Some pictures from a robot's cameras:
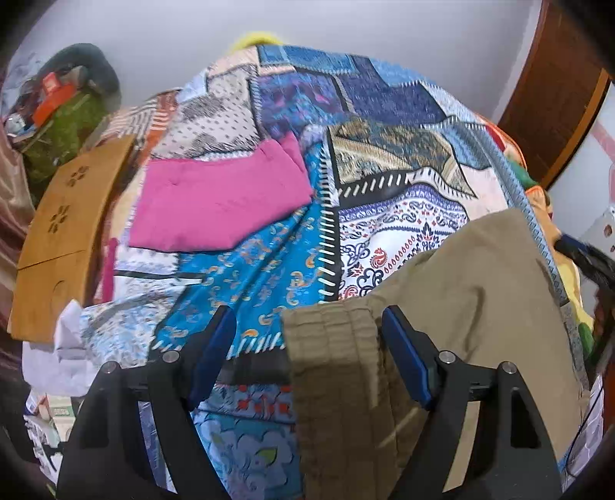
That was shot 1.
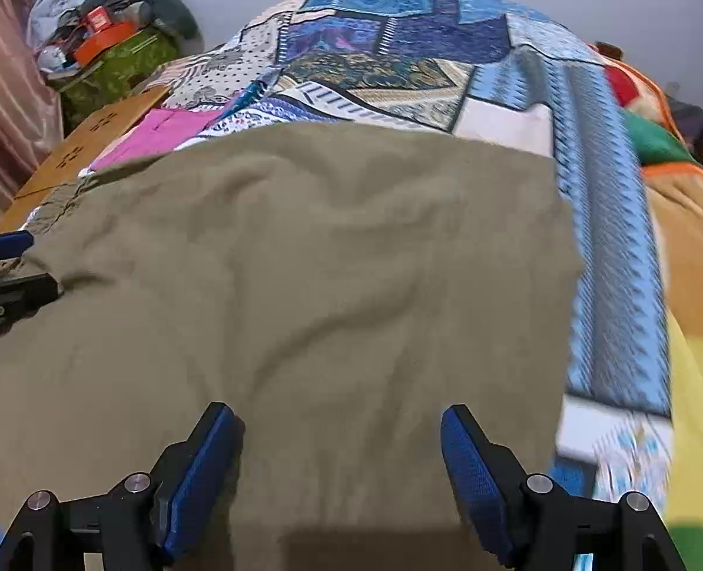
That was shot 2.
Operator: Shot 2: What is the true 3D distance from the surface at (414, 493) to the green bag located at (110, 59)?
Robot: Roughly 166.6 centimeters.
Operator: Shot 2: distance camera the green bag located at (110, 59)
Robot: Roughly 101.5 centimeters.
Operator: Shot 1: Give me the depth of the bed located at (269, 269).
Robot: Roughly 22.2 centimeters.
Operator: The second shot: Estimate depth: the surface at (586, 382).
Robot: Roughly 15.0 centimeters.
